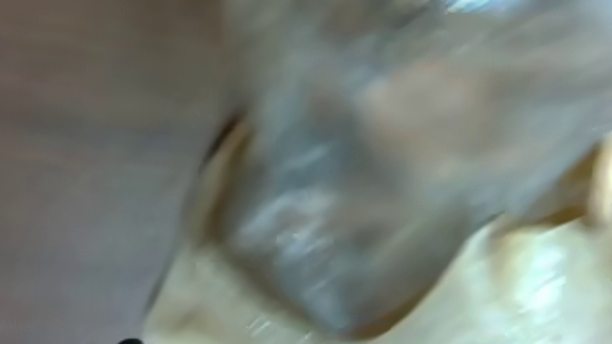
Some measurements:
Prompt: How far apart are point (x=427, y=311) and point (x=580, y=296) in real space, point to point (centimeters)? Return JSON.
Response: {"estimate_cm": 5.1}

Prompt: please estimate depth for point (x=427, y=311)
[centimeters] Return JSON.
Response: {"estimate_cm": 18.5}

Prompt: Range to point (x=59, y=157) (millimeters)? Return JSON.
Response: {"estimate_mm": 156}

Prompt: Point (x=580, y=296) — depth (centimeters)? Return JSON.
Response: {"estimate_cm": 18.5}

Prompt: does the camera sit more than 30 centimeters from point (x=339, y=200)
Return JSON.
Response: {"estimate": false}

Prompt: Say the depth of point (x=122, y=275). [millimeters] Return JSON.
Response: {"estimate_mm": 173}

